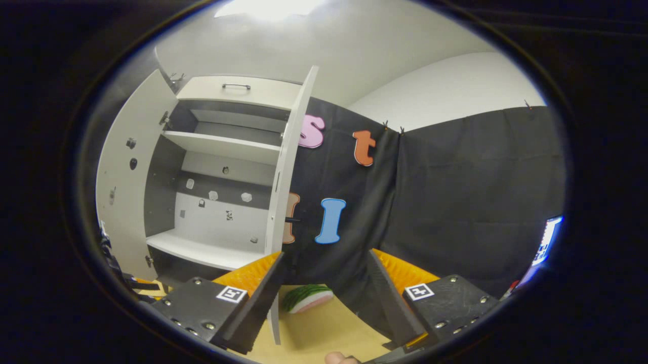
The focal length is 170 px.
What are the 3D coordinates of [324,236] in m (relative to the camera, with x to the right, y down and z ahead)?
(-0.001, 0.327, 0.868)

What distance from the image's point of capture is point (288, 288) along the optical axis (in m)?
0.673

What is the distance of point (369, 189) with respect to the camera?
101.0cm

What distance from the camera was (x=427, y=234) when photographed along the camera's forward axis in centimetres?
75.1

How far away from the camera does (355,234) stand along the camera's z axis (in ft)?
3.071

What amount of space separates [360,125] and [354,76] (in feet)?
4.086

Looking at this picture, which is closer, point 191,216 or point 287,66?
point 191,216

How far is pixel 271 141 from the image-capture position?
0.725m

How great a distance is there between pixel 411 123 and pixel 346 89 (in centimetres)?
127.0

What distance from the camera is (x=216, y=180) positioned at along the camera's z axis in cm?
62.8

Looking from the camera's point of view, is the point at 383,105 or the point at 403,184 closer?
the point at 403,184

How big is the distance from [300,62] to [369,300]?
9.065 ft

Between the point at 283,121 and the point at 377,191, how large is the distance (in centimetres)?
74.5

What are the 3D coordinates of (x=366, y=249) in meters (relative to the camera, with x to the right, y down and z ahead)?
(0.273, 0.480, 0.953)

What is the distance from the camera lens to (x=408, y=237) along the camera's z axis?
849 millimetres

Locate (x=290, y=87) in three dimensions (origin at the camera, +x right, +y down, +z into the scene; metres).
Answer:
(-0.132, -0.425, 0.504)

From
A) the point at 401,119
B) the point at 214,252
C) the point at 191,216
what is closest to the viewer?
the point at 214,252

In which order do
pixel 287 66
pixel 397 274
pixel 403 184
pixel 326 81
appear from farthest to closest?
pixel 326 81
pixel 287 66
pixel 403 184
pixel 397 274

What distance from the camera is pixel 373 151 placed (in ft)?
3.439

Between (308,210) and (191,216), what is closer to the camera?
(191,216)

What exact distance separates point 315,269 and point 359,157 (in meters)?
0.818

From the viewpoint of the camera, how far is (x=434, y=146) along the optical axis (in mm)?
866

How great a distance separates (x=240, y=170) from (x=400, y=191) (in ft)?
3.204
